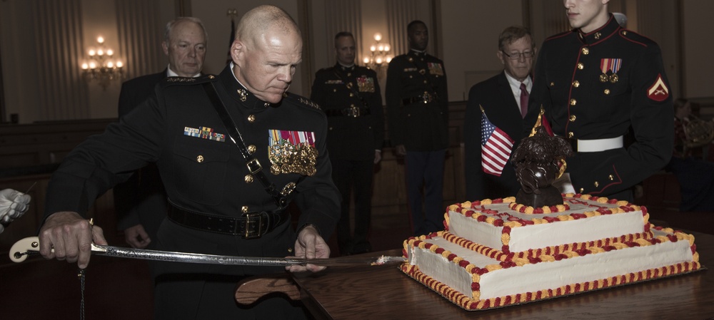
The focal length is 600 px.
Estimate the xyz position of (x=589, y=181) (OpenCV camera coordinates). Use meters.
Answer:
(0.79, 0.07, 2.04)

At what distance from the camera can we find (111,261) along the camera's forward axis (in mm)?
5160

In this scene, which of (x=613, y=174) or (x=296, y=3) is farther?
(x=296, y=3)

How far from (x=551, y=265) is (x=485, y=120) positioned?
1860 mm

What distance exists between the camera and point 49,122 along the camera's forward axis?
8242 mm

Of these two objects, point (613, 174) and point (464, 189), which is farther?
point (464, 189)

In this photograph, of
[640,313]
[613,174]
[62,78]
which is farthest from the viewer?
[62,78]

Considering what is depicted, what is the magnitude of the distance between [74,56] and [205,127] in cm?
784

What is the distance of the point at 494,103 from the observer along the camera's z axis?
349 centimetres

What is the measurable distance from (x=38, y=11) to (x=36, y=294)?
559 centimetres

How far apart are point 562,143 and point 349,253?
3.35 meters

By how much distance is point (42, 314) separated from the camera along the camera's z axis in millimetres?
3771

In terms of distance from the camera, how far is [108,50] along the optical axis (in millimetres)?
8750

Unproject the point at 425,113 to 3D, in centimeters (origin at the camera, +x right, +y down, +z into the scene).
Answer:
(61, -41, 532)

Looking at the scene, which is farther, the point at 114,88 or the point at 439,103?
the point at 114,88

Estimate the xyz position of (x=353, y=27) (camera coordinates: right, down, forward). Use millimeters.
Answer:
(-53, -2197, 9930)

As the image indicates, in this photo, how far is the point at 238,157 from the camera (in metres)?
1.82

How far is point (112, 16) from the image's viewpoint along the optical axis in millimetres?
8805

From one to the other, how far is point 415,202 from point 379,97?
3.25ft

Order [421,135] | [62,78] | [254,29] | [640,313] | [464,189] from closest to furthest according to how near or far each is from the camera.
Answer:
[640,313]
[254,29]
[421,135]
[464,189]
[62,78]

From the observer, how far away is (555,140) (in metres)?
1.62

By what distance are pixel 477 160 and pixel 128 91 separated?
2.00 metres

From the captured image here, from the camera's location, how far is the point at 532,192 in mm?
1634
